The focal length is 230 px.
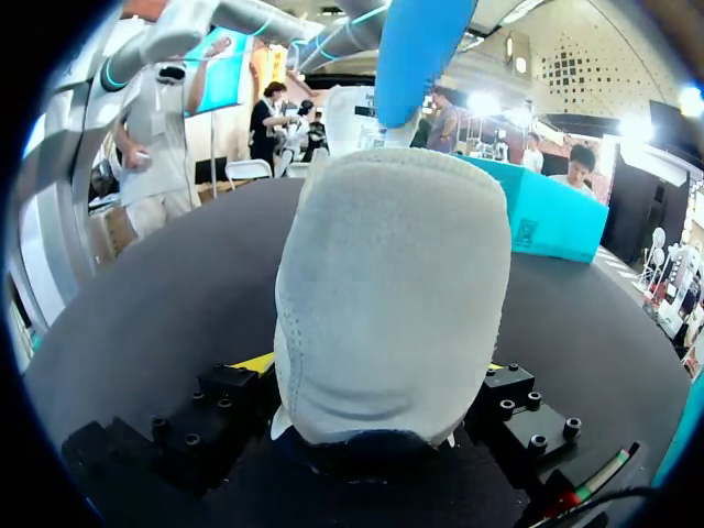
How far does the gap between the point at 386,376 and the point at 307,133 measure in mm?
3235

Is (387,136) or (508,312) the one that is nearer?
(387,136)

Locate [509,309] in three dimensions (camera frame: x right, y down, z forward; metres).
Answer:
(0.143, 0.039, 0.199)

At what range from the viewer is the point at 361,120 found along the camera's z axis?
157mm

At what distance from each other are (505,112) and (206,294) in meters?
6.412

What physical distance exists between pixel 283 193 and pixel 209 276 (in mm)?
415

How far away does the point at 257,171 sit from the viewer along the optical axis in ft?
5.153

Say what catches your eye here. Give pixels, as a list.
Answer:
- insole [424,45]

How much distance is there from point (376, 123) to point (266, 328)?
18.0 cm

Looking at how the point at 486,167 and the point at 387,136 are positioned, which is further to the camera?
the point at 486,167

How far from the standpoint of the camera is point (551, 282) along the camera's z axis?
256 millimetres

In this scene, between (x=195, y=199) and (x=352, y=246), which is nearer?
(x=352, y=246)

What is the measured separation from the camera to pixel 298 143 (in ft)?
8.955

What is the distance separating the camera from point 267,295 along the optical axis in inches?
7.58

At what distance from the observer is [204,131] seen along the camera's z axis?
2.112 m

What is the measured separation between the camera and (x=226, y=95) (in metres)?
1.433

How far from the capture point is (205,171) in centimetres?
205.9

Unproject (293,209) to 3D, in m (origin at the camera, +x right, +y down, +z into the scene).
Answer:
(-0.146, -0.120, 0.429)
